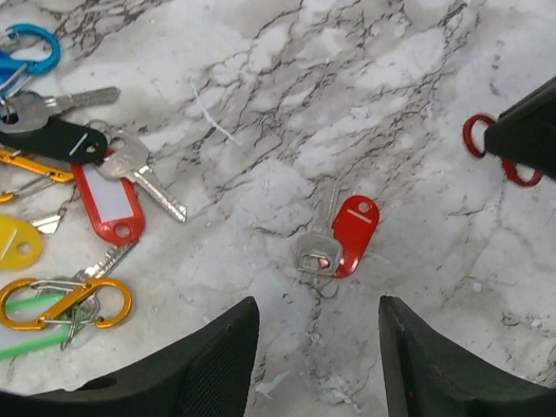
<question>Which direction would be a mistaken instruction for sliding from the red tag near (x=357, y=219) over to the black tag near (x=66, y=142) in this image, left or right?</question>
<answer>right</answer>
<question>In the camera image, the small silver key near (x=25, y=113) is present on which side of the red tag near (x=357, y=219): right or left?</question>
<answer>left</answer>
